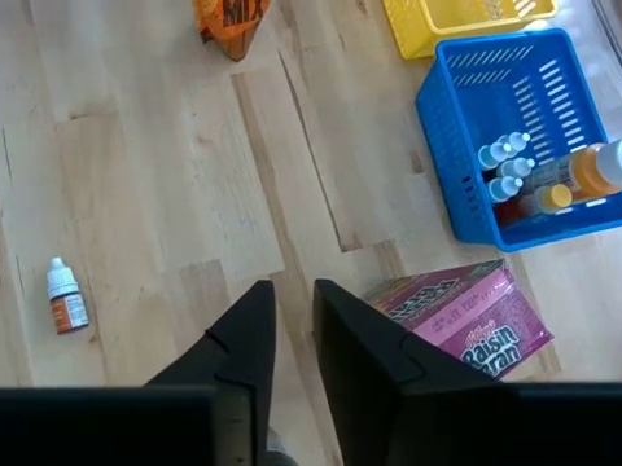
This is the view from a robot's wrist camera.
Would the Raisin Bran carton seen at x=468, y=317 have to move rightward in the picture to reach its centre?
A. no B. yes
A
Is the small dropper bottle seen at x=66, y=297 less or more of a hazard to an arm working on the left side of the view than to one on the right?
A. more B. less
A
